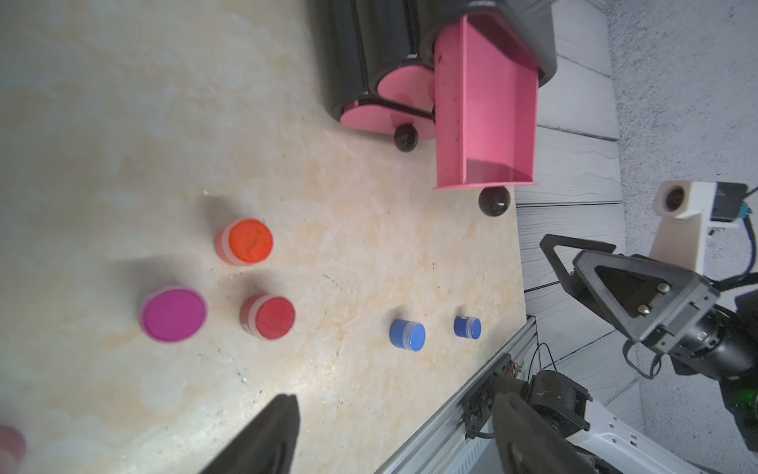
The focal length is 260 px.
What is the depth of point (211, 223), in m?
0.202
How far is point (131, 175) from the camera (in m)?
0.171
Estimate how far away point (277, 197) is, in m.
0.239
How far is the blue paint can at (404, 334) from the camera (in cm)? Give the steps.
True span: about 4.4 cm
Edges: (389, 331), (424, 338)
Span in pixels = sqrt((424 - 389)^2 + (338 - 331)^2) = 36 px
Distance from the camera = focal length * true span / span in pixels = 260 * 4.4 / 36 = 31.8 cm
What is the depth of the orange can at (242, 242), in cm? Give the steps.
True span: about 4.0 cm
Edges: (215, 242), (272, 242)
Span in pixels = 272 - 215 = 57 px
Distance from the camera = focal length * true span / span in pixels = 260 * 4.0 / 57 = 18.2 cm
